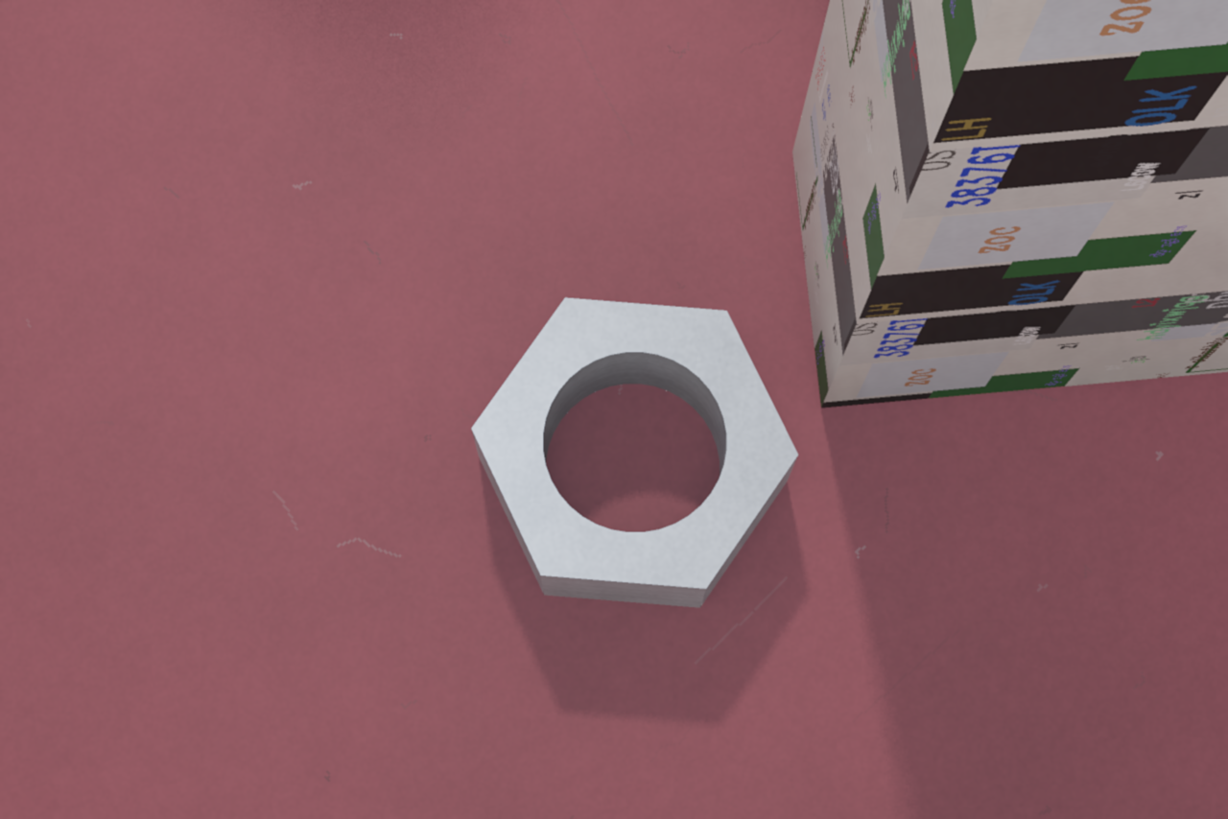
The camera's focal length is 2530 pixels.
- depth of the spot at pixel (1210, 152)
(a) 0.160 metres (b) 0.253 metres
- b
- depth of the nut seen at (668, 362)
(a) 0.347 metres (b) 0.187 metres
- a
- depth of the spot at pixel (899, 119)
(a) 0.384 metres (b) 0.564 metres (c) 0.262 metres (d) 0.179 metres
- c
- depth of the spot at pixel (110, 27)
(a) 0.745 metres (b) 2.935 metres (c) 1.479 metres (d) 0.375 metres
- d
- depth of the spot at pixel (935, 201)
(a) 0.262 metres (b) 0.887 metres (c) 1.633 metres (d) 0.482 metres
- a
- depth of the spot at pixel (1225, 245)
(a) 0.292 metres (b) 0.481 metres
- a
